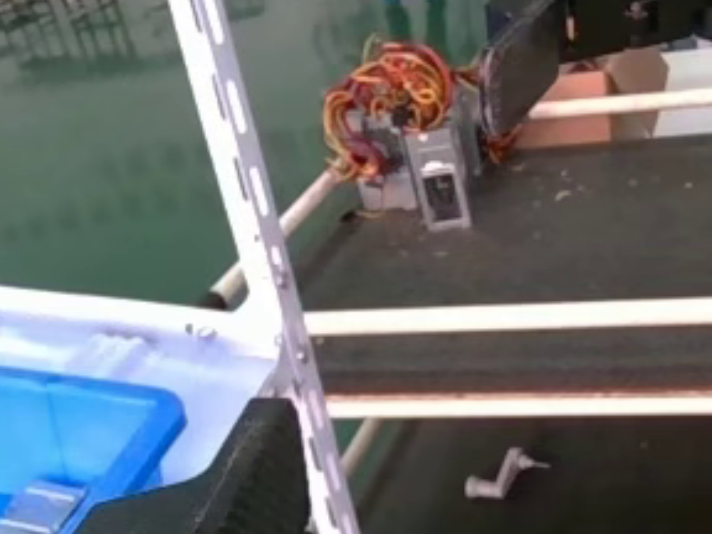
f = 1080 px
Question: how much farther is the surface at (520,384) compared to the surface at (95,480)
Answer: by 59.9 cm

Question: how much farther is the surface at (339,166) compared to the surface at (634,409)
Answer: by 50.9 cm

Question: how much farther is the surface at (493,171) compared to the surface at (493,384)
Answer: by 51.5 cm

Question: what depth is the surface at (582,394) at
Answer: Roughly 113.3 cm.

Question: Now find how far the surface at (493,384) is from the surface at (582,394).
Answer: Looks like 10.2 cm.

